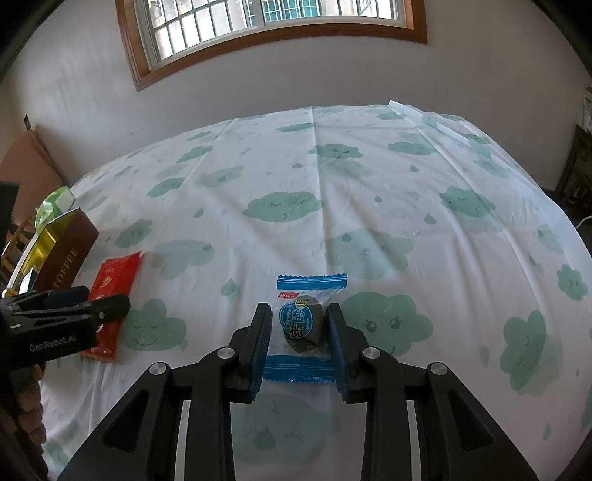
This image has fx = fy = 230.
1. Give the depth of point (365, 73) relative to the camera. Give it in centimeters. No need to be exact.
Approximately 78 cm.
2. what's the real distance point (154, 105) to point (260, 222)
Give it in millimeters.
Approximately 1287 mm.
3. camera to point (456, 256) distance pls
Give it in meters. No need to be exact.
Approximately 0.14 m.
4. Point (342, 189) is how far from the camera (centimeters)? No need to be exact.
Approximately 20 cm.
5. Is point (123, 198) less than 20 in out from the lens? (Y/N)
Y.
